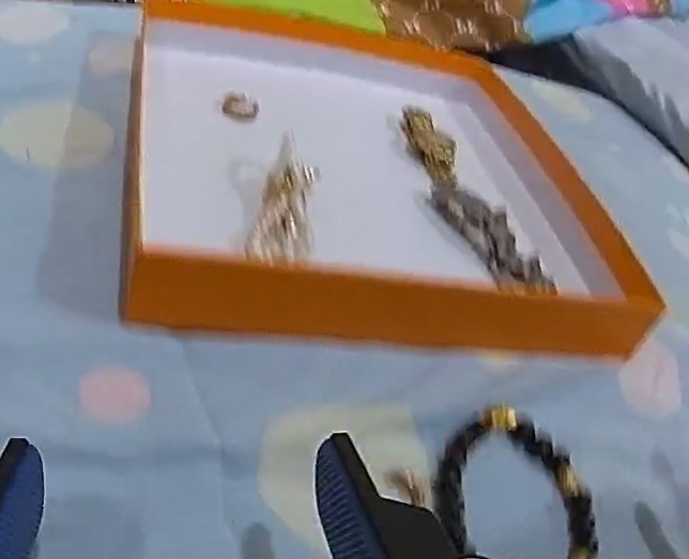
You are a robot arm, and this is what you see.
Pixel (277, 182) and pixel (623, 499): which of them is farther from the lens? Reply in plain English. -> Pixel (277, 182) is the more distant one.
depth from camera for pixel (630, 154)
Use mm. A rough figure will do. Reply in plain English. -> Somewhere near 446 mm.
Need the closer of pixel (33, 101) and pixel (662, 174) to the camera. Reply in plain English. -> That would be pixel (33, 101).
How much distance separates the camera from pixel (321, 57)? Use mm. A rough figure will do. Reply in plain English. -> Roughly 356 mm from the viewpoint.
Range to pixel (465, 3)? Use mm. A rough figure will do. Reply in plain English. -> It's roughly 515 mm from the lens.
